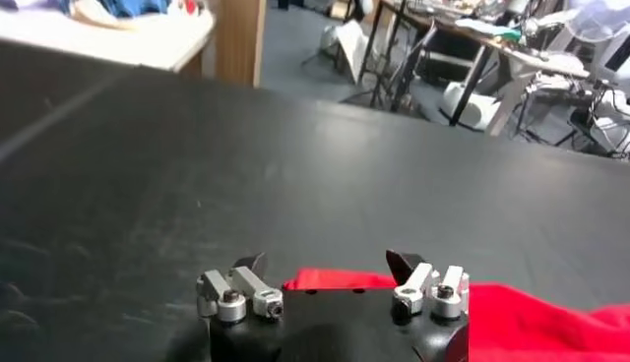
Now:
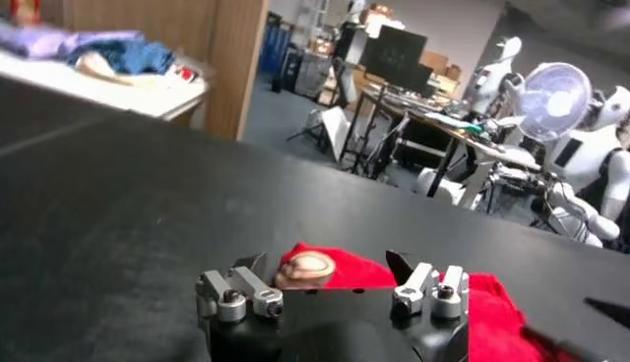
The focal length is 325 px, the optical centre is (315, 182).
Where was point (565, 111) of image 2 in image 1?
out of view
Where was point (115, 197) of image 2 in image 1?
[148, 178]
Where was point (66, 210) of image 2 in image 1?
[102, 202]
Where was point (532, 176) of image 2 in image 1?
[575, 84]
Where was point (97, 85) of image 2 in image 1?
[99, 35]
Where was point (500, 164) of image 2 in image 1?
[539, 73]
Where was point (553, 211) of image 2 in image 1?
[597, 122]
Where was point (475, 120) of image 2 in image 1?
[512, 22]
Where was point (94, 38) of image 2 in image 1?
out of view
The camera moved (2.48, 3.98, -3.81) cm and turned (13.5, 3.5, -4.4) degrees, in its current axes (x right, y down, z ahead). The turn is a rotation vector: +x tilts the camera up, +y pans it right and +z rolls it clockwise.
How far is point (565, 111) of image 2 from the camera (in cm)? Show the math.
In image 1: out of view, so can't triangulate
Estimated depth ≈ 146.8 cm
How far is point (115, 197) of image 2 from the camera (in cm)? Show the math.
In image 1: (148, 178)
Lens distortion: small
With the camera's turn undone = (148, 178) rotated by (-13.5, -3.5, 4.4) degrees = (116, 242)
Disparity in y = 242 − 197 = 45 px
Pixels from centre = 242 − 182 = 60 px
Depth = (focal length × move down − pixels from centre × move ahead) ÷ disparity = (325 × 3.98 − 60 × (-3.81)) ÷ 45 = (1293.5 − (-228.6)) ÷ 45 = 1522.1 ÷ 45 = 33.8 cm
